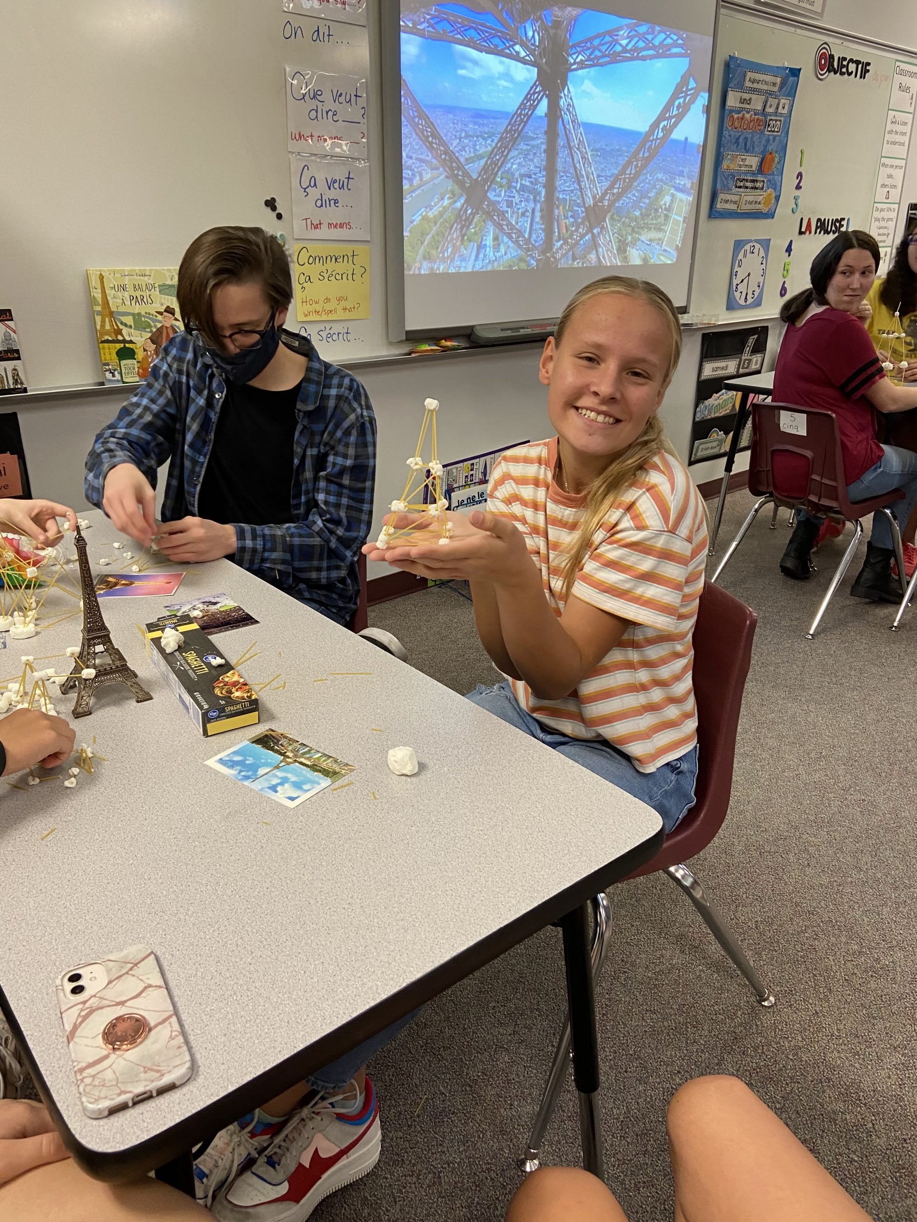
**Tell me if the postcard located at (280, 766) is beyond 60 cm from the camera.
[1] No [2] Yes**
[2]

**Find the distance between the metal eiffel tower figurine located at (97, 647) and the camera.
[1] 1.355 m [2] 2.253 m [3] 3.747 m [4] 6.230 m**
[1]

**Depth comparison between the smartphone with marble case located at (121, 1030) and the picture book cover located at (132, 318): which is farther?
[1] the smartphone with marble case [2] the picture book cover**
[2]

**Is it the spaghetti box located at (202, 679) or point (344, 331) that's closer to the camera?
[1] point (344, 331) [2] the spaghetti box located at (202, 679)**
[2]

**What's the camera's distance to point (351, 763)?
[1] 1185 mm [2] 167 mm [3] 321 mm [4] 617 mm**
[1]

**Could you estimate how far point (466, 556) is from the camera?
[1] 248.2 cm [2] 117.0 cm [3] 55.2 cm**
[2]

